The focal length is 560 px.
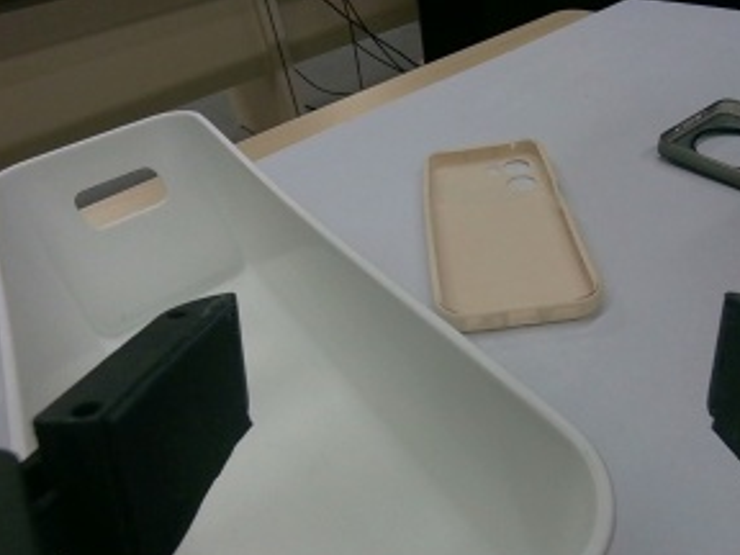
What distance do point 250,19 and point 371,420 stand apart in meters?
1.618

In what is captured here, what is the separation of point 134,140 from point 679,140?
0.332 m

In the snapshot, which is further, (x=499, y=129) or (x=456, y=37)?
(x=456, y=37)

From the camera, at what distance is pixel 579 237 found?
0.297 metres

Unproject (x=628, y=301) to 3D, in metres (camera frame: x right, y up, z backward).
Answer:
(0.127, -0.012, -0.262)

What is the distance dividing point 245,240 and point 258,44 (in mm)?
1520

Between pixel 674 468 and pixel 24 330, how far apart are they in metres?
0.226

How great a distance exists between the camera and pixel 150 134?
0.285 m

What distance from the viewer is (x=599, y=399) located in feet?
0.730

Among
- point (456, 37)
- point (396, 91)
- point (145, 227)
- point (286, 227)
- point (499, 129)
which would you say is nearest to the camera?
point (286, 227)

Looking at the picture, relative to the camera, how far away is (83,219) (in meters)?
0.293

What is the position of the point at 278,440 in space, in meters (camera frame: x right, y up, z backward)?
(-0.037, -0.068, -0.238)

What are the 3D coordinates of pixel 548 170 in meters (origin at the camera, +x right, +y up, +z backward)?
(0.118, 0.070, -0.355)

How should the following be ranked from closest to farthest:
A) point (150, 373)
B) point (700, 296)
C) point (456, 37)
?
point (150, 373)
point (700, 296)
point (456, 37)

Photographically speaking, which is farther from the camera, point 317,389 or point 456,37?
point 456,37

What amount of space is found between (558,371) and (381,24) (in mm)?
1770

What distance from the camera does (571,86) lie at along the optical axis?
1.523 feet

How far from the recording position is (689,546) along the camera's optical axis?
0.171m

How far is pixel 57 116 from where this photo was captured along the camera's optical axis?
4.946ft

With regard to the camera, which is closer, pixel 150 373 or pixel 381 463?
pixel 150 373

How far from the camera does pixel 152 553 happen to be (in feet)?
0.234

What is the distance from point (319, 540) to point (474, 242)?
0.604 feet

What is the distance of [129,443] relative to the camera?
6.6cm
